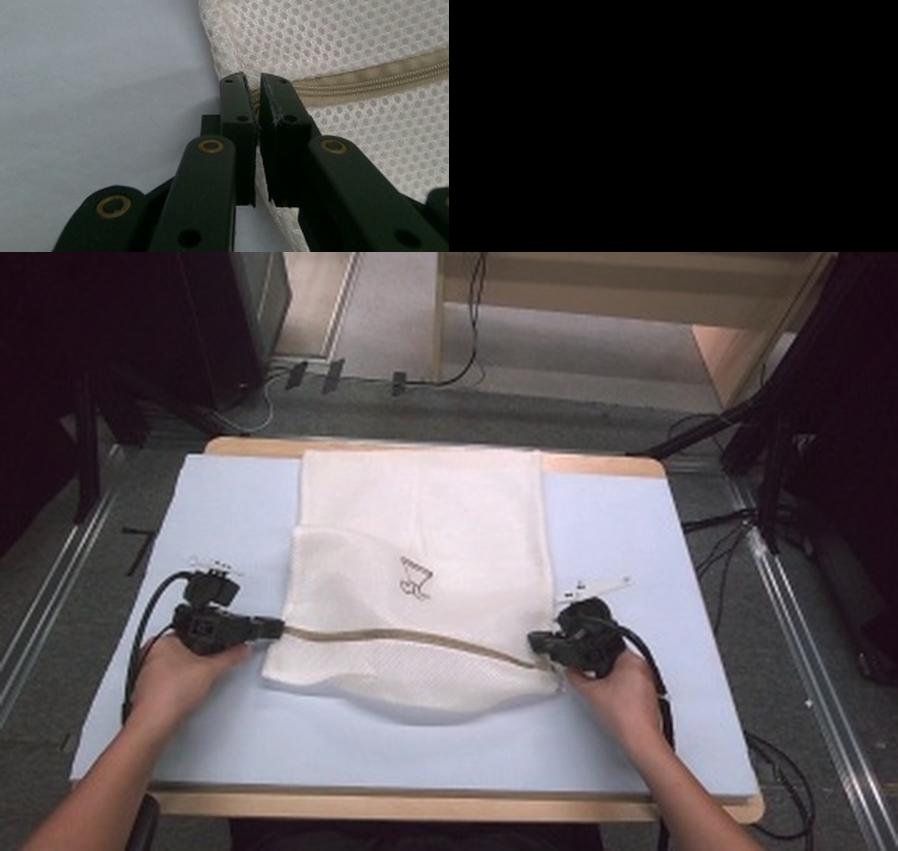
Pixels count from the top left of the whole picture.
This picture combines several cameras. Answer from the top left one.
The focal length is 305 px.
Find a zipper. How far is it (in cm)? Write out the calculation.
Location: (417, 67)
Endpoints: (407, 58), (414, 86)
Size in the image = √((414 − 407)² + (86 − 58)²) = 29 px
Actual size ≈ 1.5 cm
Depth = focal length × actual size / size in the image = 305 × 1.5 / 29 = 15.8 cm
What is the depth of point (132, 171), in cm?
12.4
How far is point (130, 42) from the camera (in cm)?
13.2
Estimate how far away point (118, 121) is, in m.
0.125
